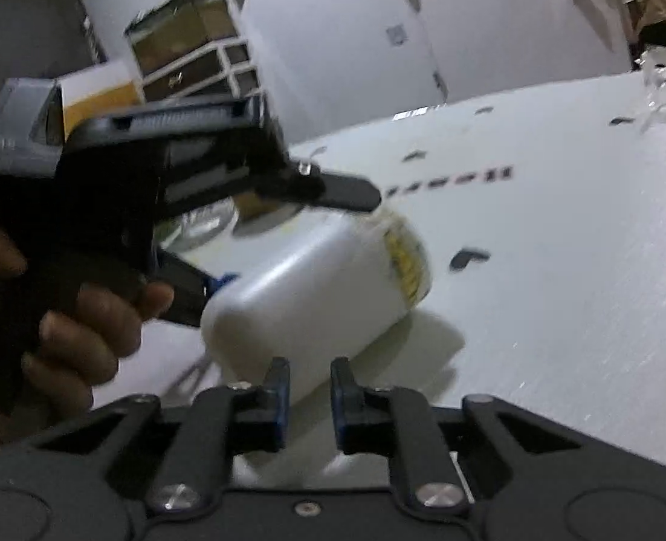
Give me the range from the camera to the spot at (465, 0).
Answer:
Estimated at 104.8 cm.
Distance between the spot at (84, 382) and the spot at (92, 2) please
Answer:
I'd say 189.7 cm.
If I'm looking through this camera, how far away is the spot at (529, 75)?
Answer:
Approximately 109.8 cm.
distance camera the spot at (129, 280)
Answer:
17.2 cm from the camera.
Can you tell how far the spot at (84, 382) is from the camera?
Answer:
The spot at (84, 382) sits about 15.3 cm away.
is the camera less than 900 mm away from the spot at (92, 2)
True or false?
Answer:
False
